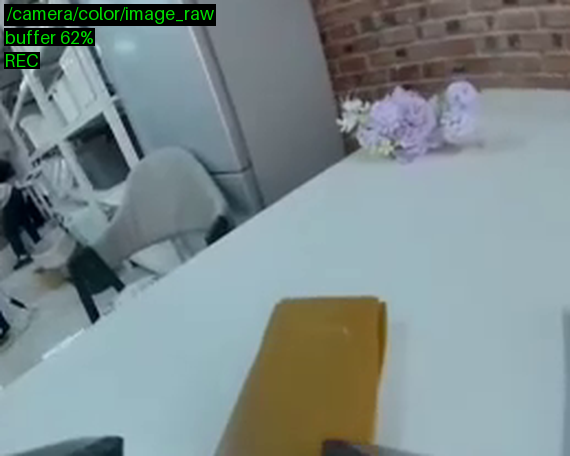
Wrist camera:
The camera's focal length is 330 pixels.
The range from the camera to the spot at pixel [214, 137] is 925 mm.
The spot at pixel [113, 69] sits 1046 mm from the camera.
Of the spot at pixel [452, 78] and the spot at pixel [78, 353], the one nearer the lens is the spot at pixel [78, 353].
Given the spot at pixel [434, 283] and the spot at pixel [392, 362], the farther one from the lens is the spot at pixel [434, 283].
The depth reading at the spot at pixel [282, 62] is 1025 mm.
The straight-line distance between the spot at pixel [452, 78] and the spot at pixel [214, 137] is 780 mm.
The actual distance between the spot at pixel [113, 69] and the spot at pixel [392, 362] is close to 1258 mm.
